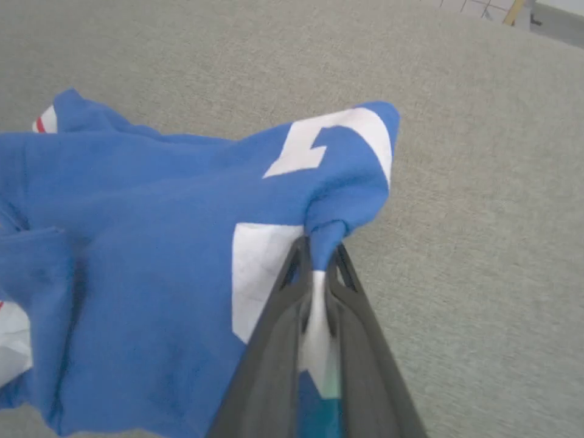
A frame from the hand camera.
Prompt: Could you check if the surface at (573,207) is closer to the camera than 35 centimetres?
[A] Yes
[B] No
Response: A

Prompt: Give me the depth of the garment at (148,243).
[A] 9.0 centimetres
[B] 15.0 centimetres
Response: B

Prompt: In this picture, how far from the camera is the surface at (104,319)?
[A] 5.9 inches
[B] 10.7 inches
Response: A

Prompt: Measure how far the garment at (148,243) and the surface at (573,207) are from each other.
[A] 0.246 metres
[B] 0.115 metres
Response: A

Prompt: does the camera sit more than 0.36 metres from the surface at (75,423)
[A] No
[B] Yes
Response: A

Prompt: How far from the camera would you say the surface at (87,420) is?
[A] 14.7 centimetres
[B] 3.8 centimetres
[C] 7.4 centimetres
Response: A

